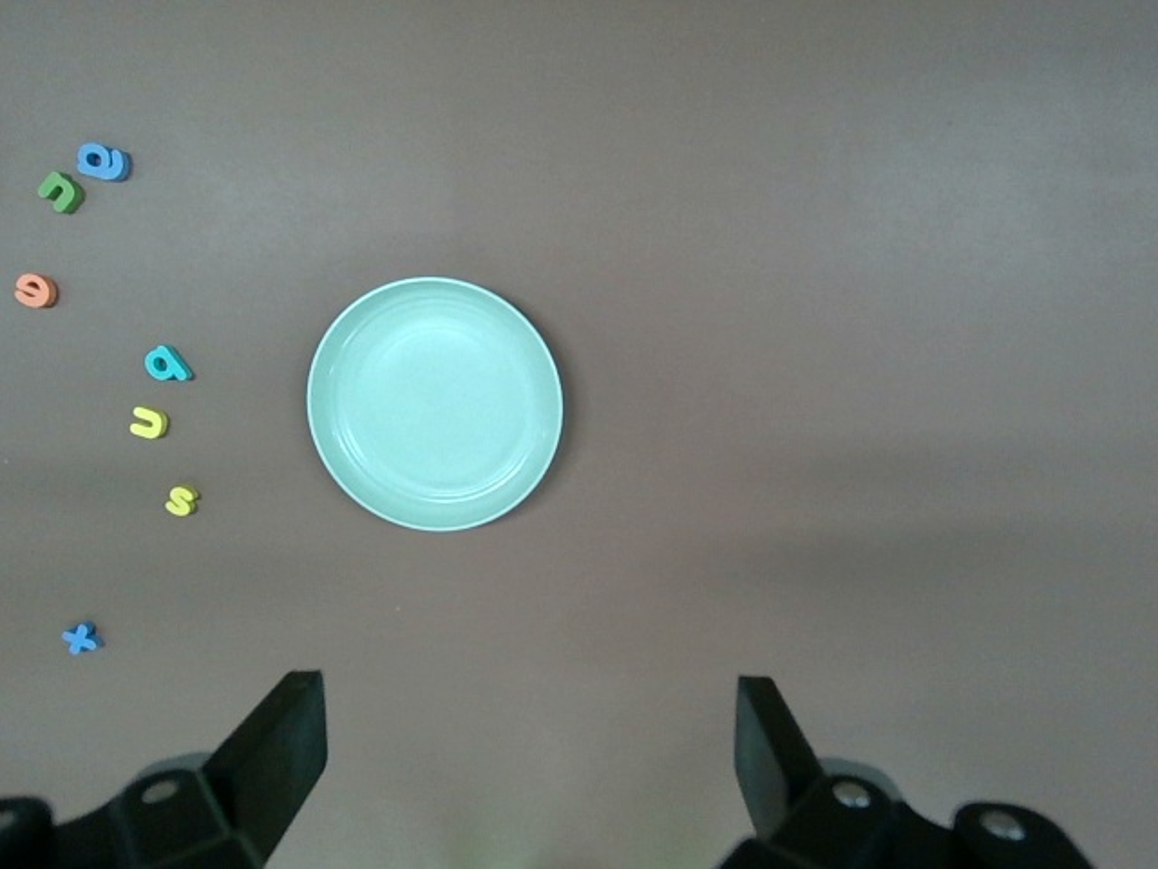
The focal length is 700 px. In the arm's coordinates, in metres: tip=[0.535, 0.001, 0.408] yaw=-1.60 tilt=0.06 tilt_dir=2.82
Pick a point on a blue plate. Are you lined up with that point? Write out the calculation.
Blue plate: at (436, 393)
Going straight down, the gripper lands at: (573, 425)
Gap right in the image ~ -0.109 m
Gap up in the image ~ 0.028 m
Image right, in the arm's axes = (cos(yaw), sin(yaw)) = (cos(-1.60), sin(-1.60)) = (-0.029, -1.000)
Image up, in the arm's axes = (-sin(yaw), cos(yaw)) = (1.000, -0.029)
Move = gap right * image right + gap up * image up = -0.109 * (-0.029, -1.000) + 0.028 * (1.000, -0.029) = (0.031, 0.108) m
Goal = tip + move = (0.535, 0.001) + (0.031, 0.108) = (0.566, 0.109) m
Distance to move = sqrt(0.031**2 + 0.108**2) = 0.112 m
Lined up (within 0.02 m)? 0.112 >= 0.02, so no
